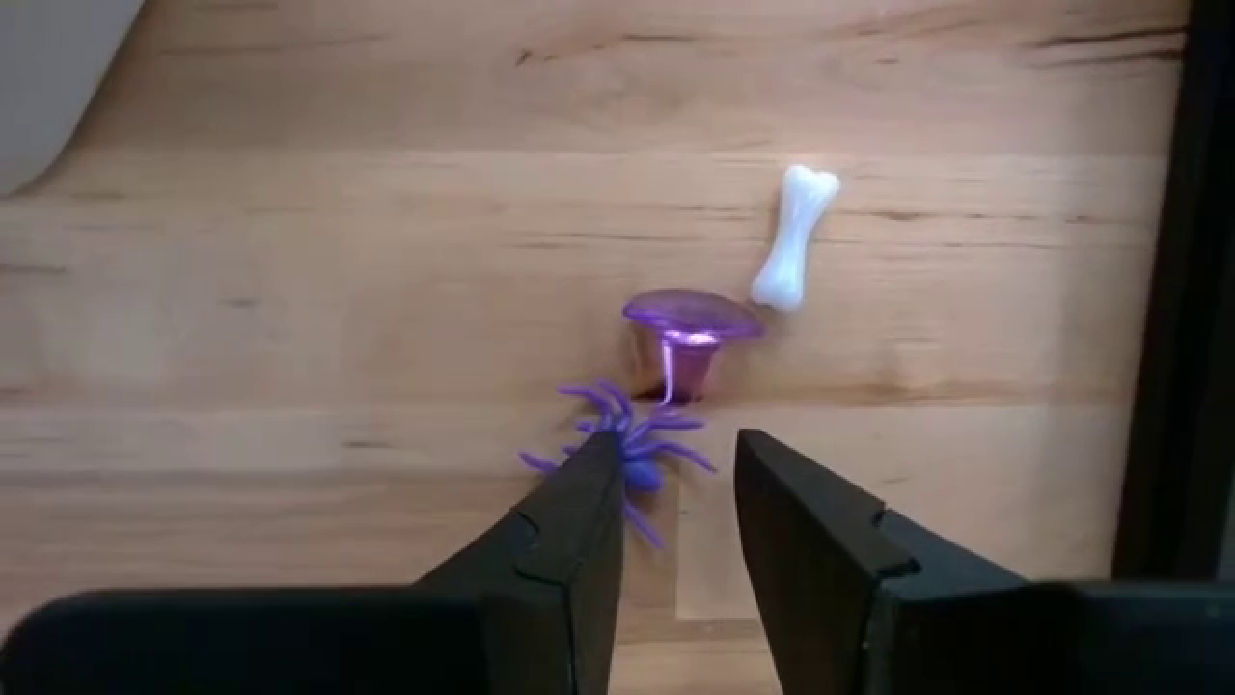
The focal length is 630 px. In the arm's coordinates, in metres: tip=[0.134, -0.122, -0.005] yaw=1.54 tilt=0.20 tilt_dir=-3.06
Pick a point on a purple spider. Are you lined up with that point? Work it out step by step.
Purple spider: pixel (641, 472)
Spot straight below the gripper: (687, 441)
Gap right in the image ≈ -0.009 m
Gap up in the image ≈ -0.005 m
Image right, in the arm's axes = (cos(yaw), sin(yaw)) = (cos(1.54), sin(1.54)) = (0.031, 1.000)
Image up, in the arm's axes = (-sin(yaw), cos(yaw)) = (-1.000, 0.031)
Move = gap right · image right + gap up · image up = -0.009 · (0.031, 1.000) + (-0.005) · (-1.000, 0.031) = (0.005, -0.009) m
Target = tip + move = (0.134, -0.122) + (0.005, -0.009) = (0.139, -0.131) m
Length of the move = √(0.005² + (-0.009)²) = 0.010 m
Lined up (within 0.02 m)? 0.010 < 0.02, so yes
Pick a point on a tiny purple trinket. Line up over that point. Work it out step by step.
Tiny purple trinket: pixel (691, 319)
Spot straight below the gripper: (687, 441)
Gap right in the image ≈ -0.001 m
Gap up in the image ≈ 0.023 m
Image right, in the arm's axes = (cos(yaw), sin(yaw)) = (cos(1.54), sin(1.54)) = (0.031, 1.000)
Image up, in the arm's axes = (-sin(yaw), cos(yaw)) = (-1.000, 0.031)
Move = gap right · image right + gap up · image up = -0.001 · (0.031, 1.000) + 0.023 · (-1.000, 0.031) = (-0.023, 0.000) m
Target = tip + move = (0.134, -0.122) + (-0.023, 0.000) = (0.111, -0.122) m
Length of the move = √((-0.023)² + 0.000²) = 0.023 m
Lined up before the move (within 0.02 m)? 0.023 ≥ 0.02, so no
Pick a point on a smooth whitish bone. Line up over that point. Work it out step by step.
Smooth whitish bone: pixel (813, 186)
Spot straight below the gripper: (687, 441)
Gap right in the image ≈ 0.021 m
Gap up in the image ≈ 0.046 m
Image right, in the arm's axes = (cos(yaw), sin(yaw)) = (cos(1.54), sin(1.54)) = (0.031, 1.000)
Image up, in the arm's axes = (-sin(yaw), cos(yaw)) = (-1.000, 0.031)
Move = gap right · image right + gap up · image up = 0.021 · (0.031, 1.000) + 0.046 · (-1.000, 0.031) = (-0.045, 0.022) m
Target = tip + move = (0.134, -0.122) + (-0.045, 0.022) = (0.089, -0.100) m
Length of the move = √((-0.045)² + 0.022²) = 0.050 m
Lined up before the move (within 0.02 m)? 0.050 ≥ 0.02, so no
